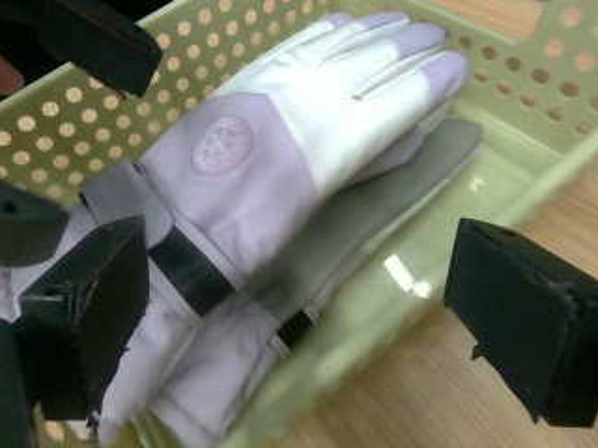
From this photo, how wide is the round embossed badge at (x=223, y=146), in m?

0.029 m

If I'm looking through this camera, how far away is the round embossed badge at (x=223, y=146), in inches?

6.9 in

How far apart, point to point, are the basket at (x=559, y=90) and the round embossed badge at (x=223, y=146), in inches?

6.8 in

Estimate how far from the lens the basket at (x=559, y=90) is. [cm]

20.4 cm

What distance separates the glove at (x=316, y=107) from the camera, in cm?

17.6 cm

